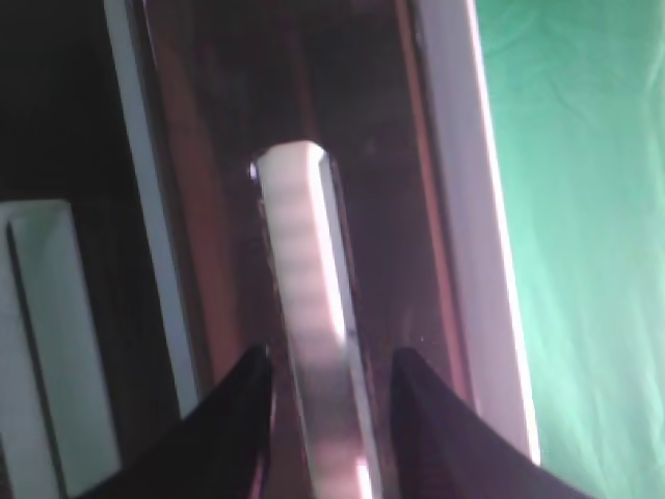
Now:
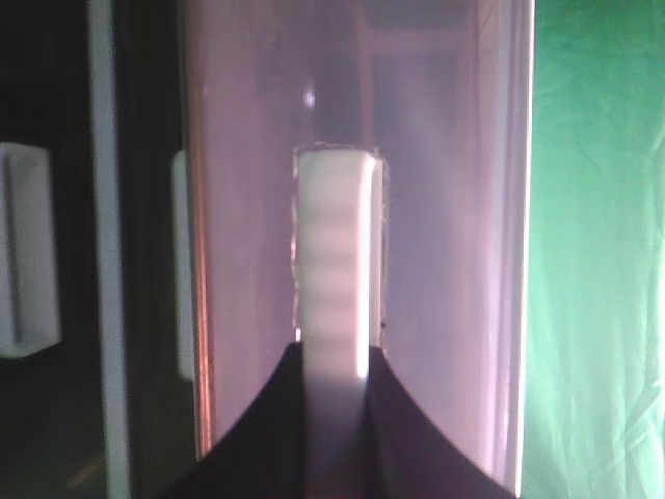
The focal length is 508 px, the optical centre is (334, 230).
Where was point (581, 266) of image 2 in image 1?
[583, 240]
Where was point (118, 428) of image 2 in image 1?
out of view
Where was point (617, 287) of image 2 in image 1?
[630, 258]
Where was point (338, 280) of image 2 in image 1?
moved
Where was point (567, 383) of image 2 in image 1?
[589, 379]
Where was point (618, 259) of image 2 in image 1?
[627, 224]
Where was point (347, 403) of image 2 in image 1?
moved
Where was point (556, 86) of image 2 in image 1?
[519, 28]
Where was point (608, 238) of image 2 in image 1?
[610, 202]
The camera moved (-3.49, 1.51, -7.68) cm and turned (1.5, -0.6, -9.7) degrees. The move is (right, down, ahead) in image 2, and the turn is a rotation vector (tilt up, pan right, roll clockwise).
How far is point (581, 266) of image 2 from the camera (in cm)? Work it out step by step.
Same point in image 1: (583, 240)
Lens distortion: small
With the camera's turn undone = (583, 240) rotated by (-1.5, 0.6, 9.7) degrees = (584, 296)
Shift in y = 296 - 266 = 30 px
Pixels from centre = 296 - 230 = 66 px
Depth = (focal length * move down - pixels from centre * move ahead) / shift = (508 * 1.51 - 66 * (-7.68)) / 30 = (767.08 - (-506.88)) / 30 = 1273.96 / 30 = 42.5 cm
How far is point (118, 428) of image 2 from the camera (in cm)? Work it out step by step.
Same point in image 1: out of view, so can't triangulate
Estimated depth ≈ 24.9 cm
